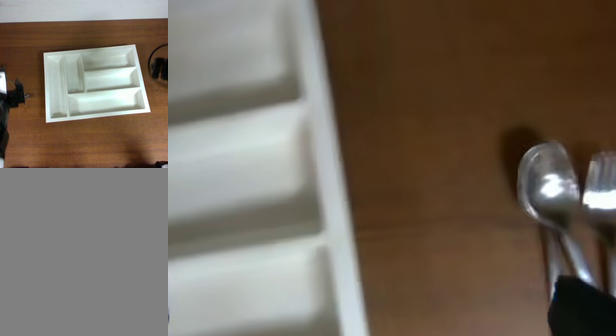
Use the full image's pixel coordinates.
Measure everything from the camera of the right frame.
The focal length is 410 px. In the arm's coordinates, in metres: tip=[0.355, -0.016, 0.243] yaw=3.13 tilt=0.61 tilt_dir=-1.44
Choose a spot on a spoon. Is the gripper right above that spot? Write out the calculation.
Spoon: at (548, 185)
Going straight down, the gripper lands at: (384, 237)
Error right in the image: about 0.129 m
Error up in the image: about 0.041 m
Image right, in the arm's axes = (cos(yaw), sin(yaw)) = (cos(3.13), sin(3.13)) = (-1.000, 0.012)
Image up, in the arm's axes = (-sin(yaw), cos(yaw)) = (-0.012, -1.000)
Move = error right * image right + error up * image up = 0.129 * (-1.000, 0.012) + 0.041 * (-0.012, -1.000) = (-0.129, -0.039) m
New position = tip + move = (0.355, -0.016) + (-0.129, -0.039) = (0.226, -0.055) m
Length of the move = sqrt((-0.129)^2 + (-0.039)^2) = 0.135 m
Lined up (within 0.02 m)? 0.135 >= 0.02, so no
